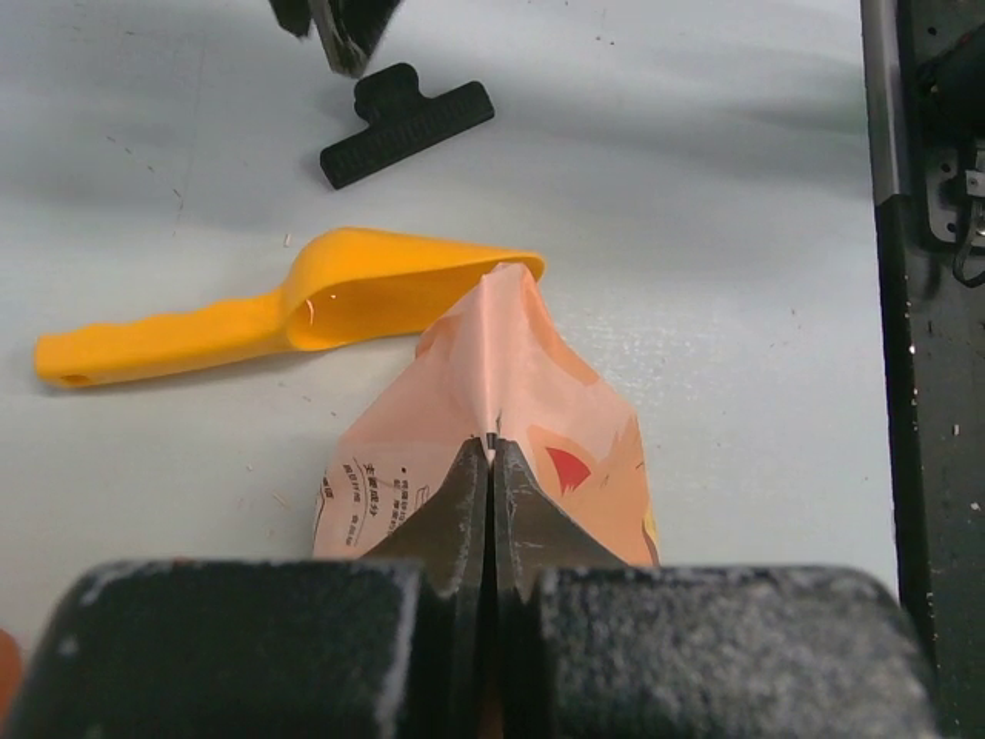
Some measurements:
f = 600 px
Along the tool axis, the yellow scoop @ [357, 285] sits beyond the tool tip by 4.5 inches.
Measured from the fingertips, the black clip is 9.4 inches away.
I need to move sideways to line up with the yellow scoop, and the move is 2.3 inches to the left.
